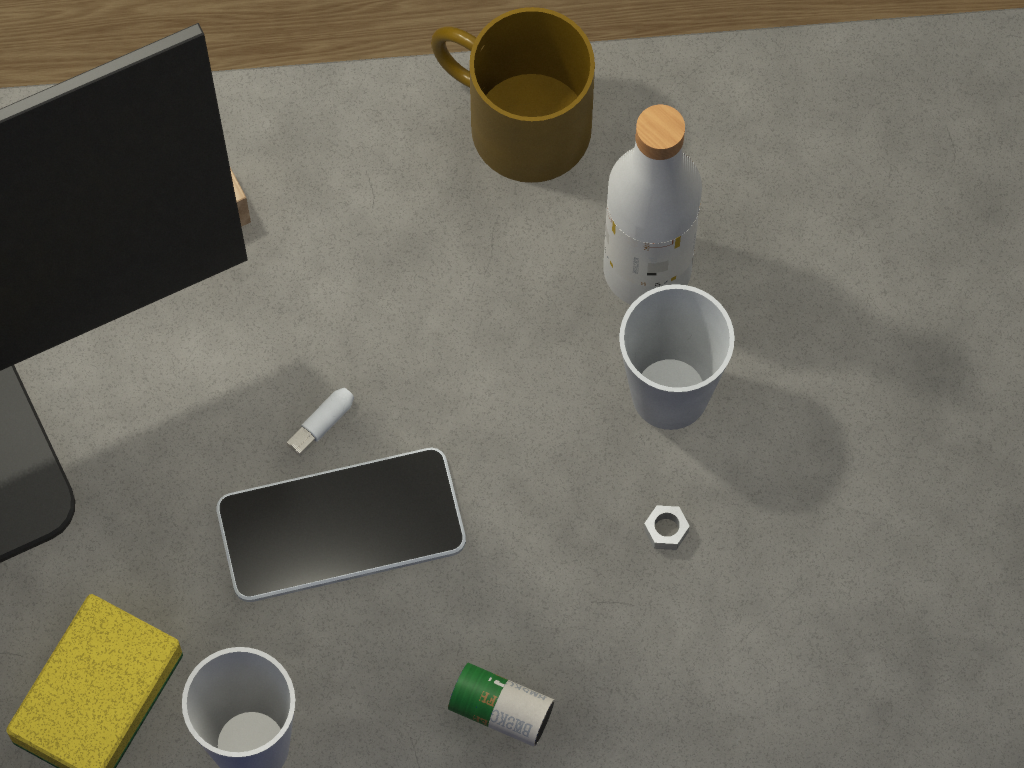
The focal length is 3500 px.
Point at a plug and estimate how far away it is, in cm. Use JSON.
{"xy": [321, 420], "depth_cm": 231.8}
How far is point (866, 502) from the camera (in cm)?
231.3
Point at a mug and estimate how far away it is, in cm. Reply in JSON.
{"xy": [526, 91], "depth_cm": 241.1}
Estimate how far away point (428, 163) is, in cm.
239.7
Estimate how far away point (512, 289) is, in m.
2.365
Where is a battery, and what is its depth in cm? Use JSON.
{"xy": [501, 704], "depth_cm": 223.3}
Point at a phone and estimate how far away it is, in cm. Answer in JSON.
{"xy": [340, 524], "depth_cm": 230.0}
